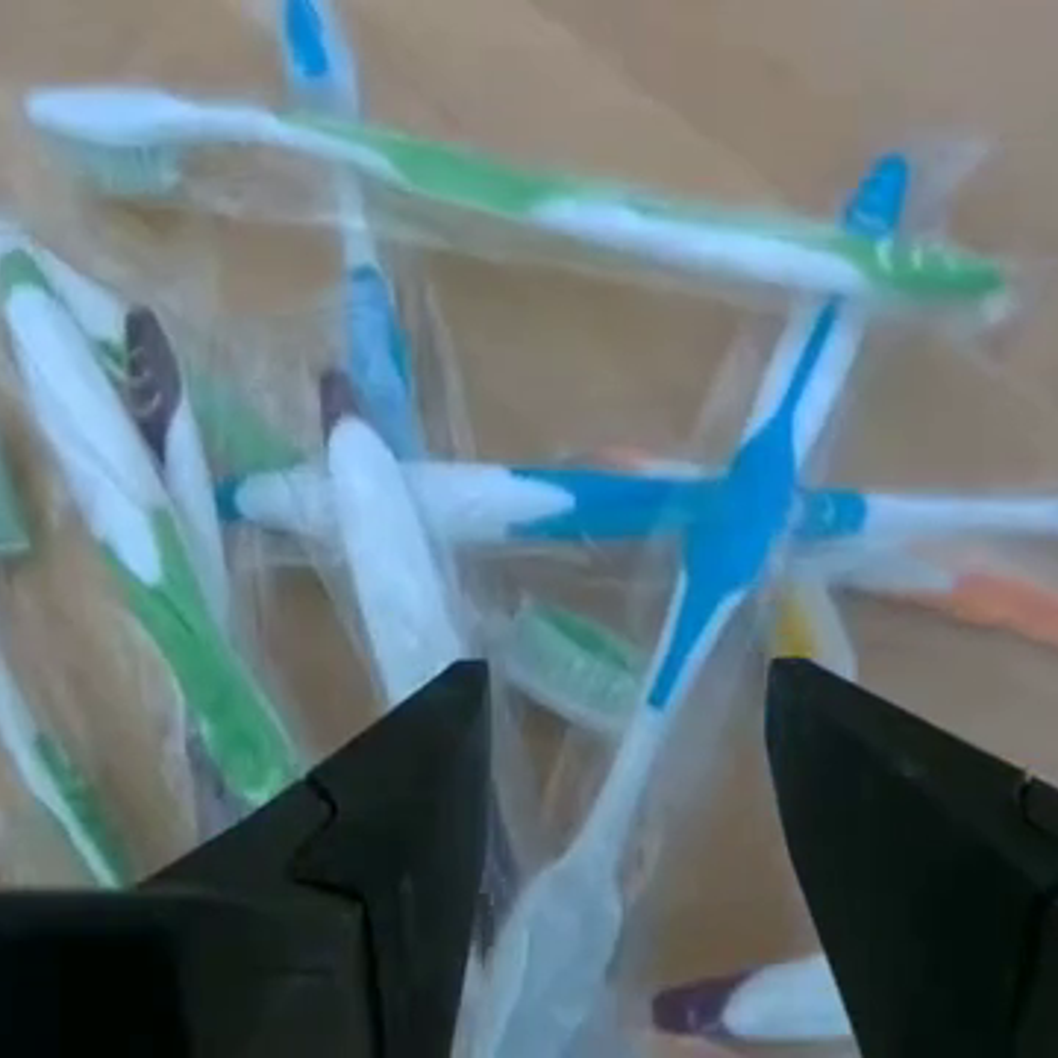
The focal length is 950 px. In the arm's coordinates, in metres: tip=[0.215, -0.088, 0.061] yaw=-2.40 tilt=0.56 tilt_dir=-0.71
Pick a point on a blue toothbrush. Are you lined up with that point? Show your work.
Blue toothbrush: at (559, 938)
Spot straight below the gripper: (618, 706)
Gap right in the picture ≈ -0.009 m
Gap up in the picture ≈ -0.036 m
Picture right, in the arm's axes = (cos(yaw), sin(yaw)) = (cos(-2.40), sin(-2.40)) = (-0.737, -0.675)
Picture up, in the arm's axes = (-sin(yaw), cos(yaw)) = (0.675, -0.737)
Move = gap right × picture right + gap up × picture up = -0.009 × (-0.737, -0.675) + (-0.036) × (0.675, -0.737) = (-0.018, 0.033) m
Goal = tip + move = (0.215, -0.088) + (-0.018, 0.033) = (0.197, -0.055) m
Length of the move = √((-0.018)² + 0.033²) = 0.038 m
Lined up (within 0.02 m)? 0.038 ≥ 0.02, so no
